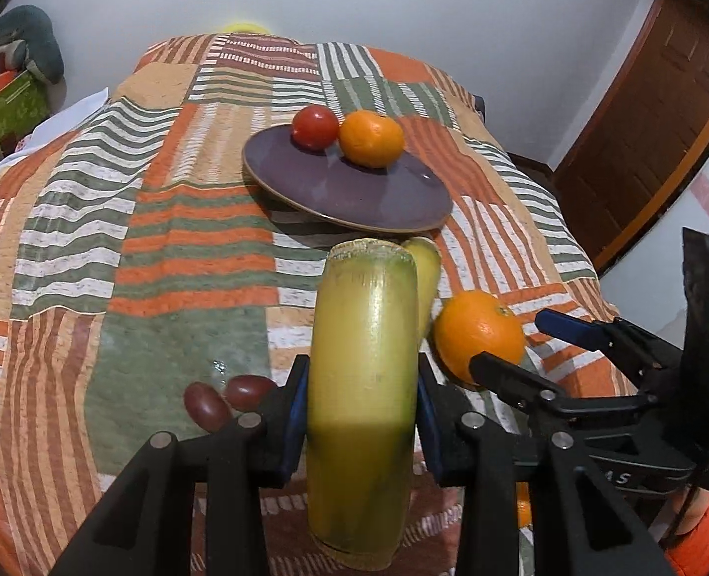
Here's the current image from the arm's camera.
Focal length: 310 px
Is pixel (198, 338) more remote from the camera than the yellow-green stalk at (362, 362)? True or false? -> True
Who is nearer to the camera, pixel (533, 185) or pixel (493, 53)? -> Of pixel (533, 185) and pixel (493, 53), nearest the camera position is pixel (533, 185).
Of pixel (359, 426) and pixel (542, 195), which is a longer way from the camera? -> As for pixel (359, 426) and pixel (542, 195), the farther away is pixel (542, 195).
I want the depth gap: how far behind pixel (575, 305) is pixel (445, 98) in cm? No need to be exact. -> Relative to pixel (575, 305), pixel (445, 98) is further back by 18 cm.
